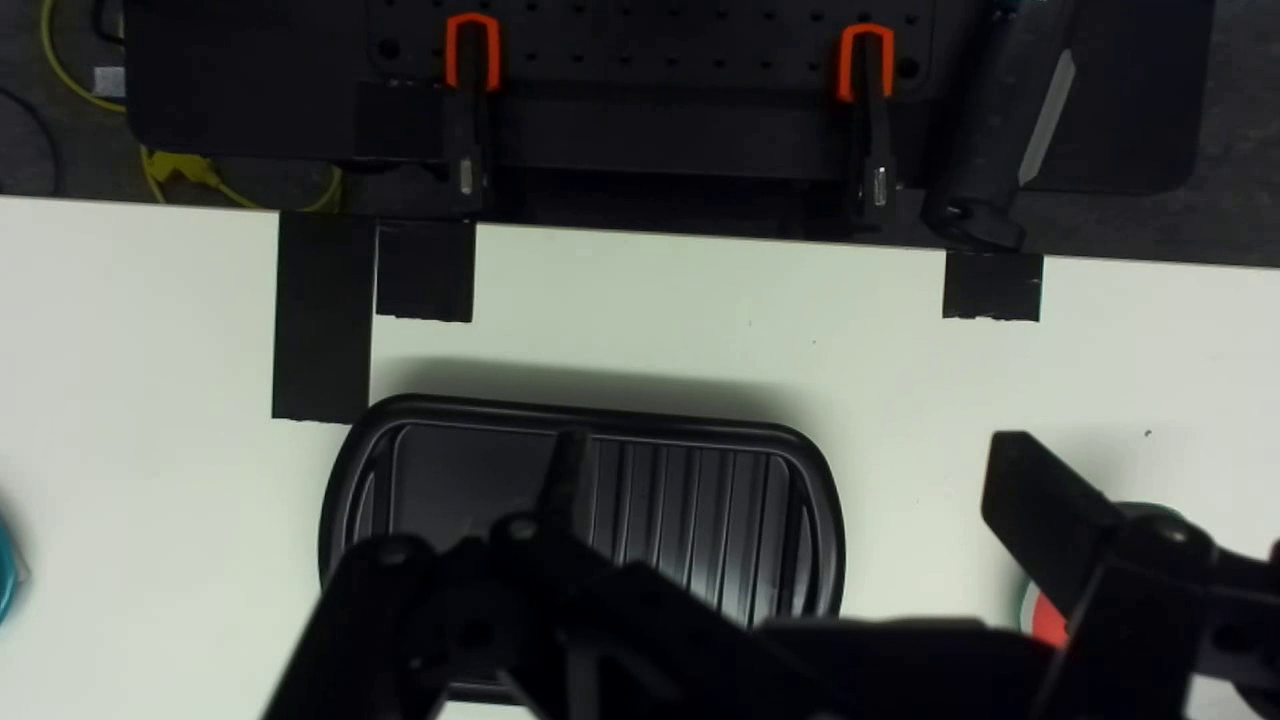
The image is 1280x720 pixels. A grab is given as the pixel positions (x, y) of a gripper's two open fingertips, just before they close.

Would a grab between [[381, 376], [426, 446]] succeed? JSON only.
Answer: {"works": true}

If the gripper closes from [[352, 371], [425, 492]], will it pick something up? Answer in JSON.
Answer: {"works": true}

